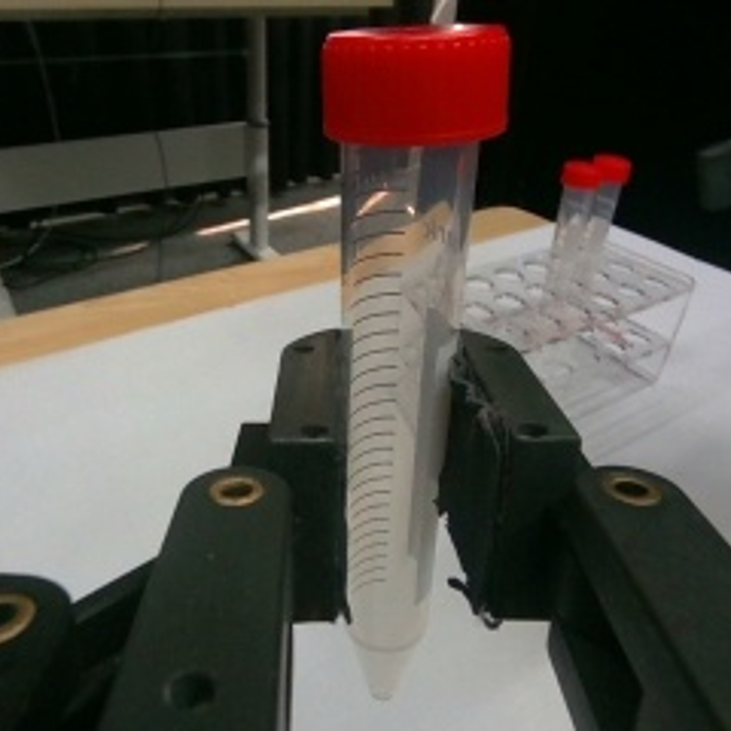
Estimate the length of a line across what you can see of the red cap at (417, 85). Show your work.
Actual size ≈ 2.0 cm
Opposite edges: (324, 85), (507, 85)
Apparent size = 507 − 324 = 183 px
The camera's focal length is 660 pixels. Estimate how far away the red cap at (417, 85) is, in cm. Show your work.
Distance = focal length × actual size / apparent size = 660 × 2.0 / 183 = 7.2 cm
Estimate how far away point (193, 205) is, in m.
2.325
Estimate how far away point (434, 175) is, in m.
0.074
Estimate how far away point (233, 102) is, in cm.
218.5
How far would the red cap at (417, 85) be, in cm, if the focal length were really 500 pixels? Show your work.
Distance = focal length × actual size / apparent size = 500 × 2.0 / 183 = 5.5 cm
